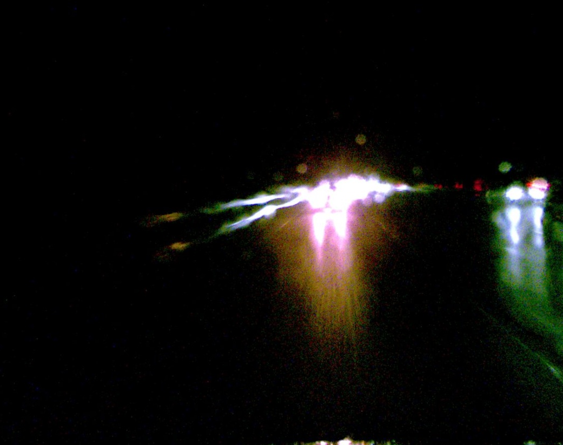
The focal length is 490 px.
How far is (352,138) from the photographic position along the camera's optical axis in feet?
11.2

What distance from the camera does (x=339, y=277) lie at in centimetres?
893

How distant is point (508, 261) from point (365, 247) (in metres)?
3.95

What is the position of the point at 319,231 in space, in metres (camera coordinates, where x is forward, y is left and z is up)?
(17.42, -1.37, -0.32)

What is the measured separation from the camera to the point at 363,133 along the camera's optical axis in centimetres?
316

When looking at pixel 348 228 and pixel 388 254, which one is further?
pixel 348 228

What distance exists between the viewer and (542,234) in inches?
528

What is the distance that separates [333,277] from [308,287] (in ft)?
2.98

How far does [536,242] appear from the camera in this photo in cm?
1204

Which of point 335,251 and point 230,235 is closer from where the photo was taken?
point 335,251

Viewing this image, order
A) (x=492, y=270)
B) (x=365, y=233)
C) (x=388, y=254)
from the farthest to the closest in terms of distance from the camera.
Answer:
(x=365, y=233) > (x=388, y=254) > (x=492, y=270)

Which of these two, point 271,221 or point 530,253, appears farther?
point 271,221

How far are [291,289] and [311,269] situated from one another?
184 cm

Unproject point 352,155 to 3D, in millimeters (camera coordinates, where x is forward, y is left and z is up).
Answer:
(3308, -489, 454)

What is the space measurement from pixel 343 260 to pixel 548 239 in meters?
6.05

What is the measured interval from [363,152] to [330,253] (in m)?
8.67

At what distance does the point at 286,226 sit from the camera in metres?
20.3

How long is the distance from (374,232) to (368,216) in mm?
7128

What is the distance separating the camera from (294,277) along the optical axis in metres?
9.07

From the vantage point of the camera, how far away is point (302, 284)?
838 cm

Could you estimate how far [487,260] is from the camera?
975 centimetres

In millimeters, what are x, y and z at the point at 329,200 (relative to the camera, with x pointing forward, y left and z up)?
(29334, -2895, 1281)

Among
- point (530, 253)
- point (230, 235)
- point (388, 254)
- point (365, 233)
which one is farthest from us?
point (230, 235)
